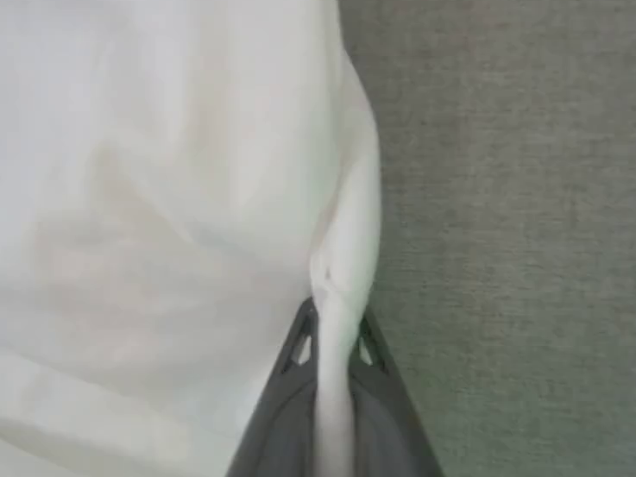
Estimate the camera's range to the spot at column 427, row 321.
(a) 1.0 inches (b) 2.1 inches (c) 10.2 inches (d) 4.6 inches
(d) 4.6 inches

Estimate the camera's range to the spot at column 555, row 326.
(a) 4.4 inches (b) 8.9 inches
(a) 4.4 inches

Estimate the camera's range to the spot at column 576, row 16.
(a) 8.9 inches (b) 17.0 inches (c) 4.7 inches
(c) 4.7 inches

Estimate the camera's range to the spot at column 546, row 397.
(a) 2.9 inches (b) 6.6 inches (c) 4.4 inches (d) 2.0 inches
(c) 4.4 inches

Estimate the camera's range to the spot at column 579, row 318.
(a) 7.5 inches (b) 4.3 inches
(b) 4.3 inches

Estimate the camera's range to the spot at column 563, row 178.
(a) 8.9 inches (b) 35.5 inches (c) 17.8 inches (d) 4.4 inches
(d) 4.4 inches

What's the camera's distance to the spot at column 16, row 318?
(a) 12.3 inches (b) 5.6 inches (c) 3.8 inches (d) 8.3 inches
(b) 5.6 inches

